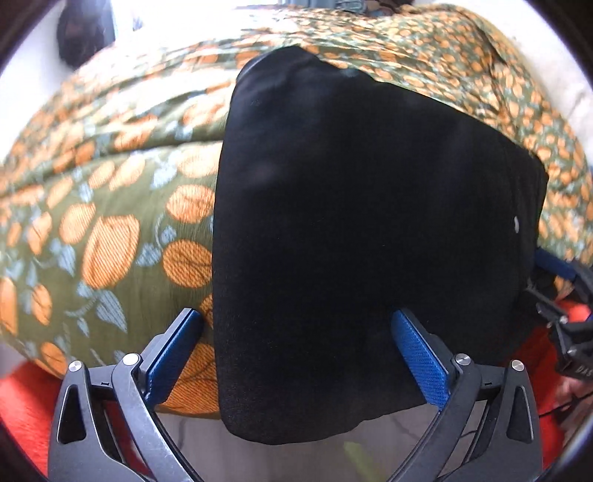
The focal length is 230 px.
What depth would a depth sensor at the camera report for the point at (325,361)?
0.089 meters.
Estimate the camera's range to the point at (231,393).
0.080 meters.
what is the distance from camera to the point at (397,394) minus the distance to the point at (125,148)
-0.065 meters.
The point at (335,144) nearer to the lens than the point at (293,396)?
No.
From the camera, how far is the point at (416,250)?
0.105 meters.
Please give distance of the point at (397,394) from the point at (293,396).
0.057 meters.
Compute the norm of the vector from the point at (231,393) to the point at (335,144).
0.127 meters.
